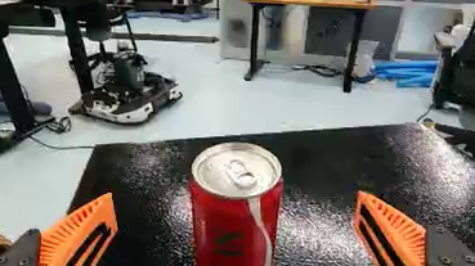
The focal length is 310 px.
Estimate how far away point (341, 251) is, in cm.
26.0
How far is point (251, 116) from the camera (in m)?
2.20
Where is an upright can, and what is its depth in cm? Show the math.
Location: (227, 252)
Edges: (193, 224), (277, 224)
Span in the image = 277 - 193 = 84 px
Actual span ~ 5.3 cm
Depth = focal length * actual span / span in the image = 310 * 5.3 / 84 = 19.6 cm
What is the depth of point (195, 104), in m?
2.35
